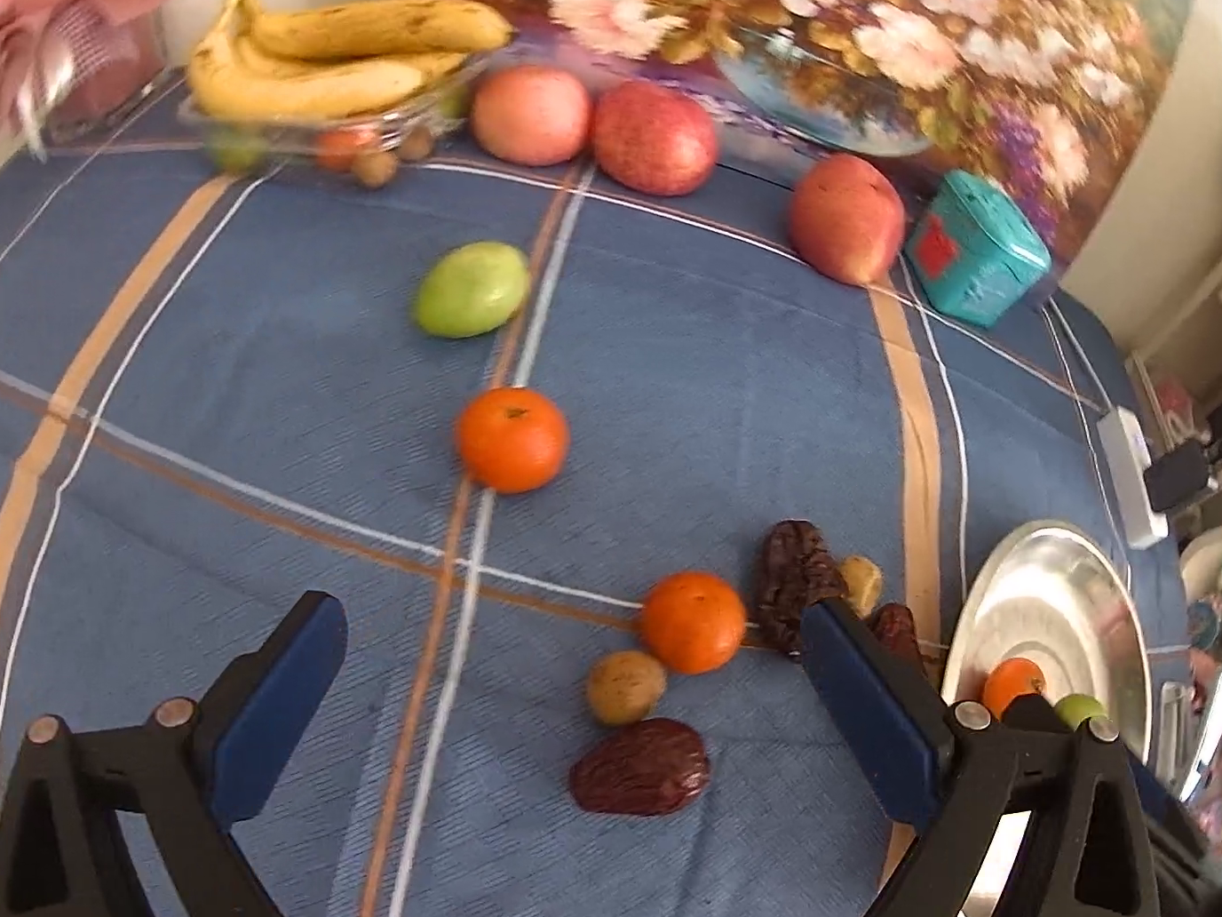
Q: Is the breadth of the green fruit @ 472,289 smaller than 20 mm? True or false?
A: False.
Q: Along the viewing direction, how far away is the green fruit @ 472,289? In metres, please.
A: 0.222
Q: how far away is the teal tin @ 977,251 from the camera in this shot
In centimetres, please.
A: 26.8
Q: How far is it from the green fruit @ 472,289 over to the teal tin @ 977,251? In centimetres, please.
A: 31.6
